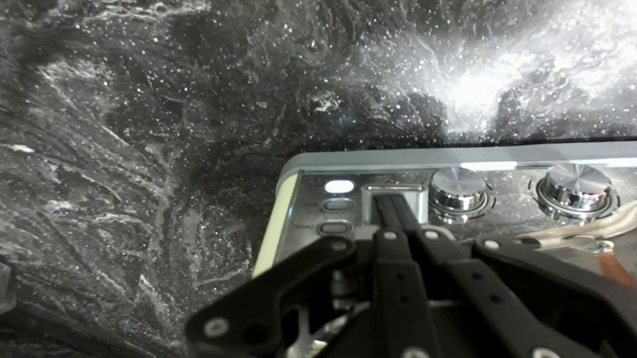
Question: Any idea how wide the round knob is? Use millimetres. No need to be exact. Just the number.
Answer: 28

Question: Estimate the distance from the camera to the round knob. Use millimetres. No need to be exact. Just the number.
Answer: 190

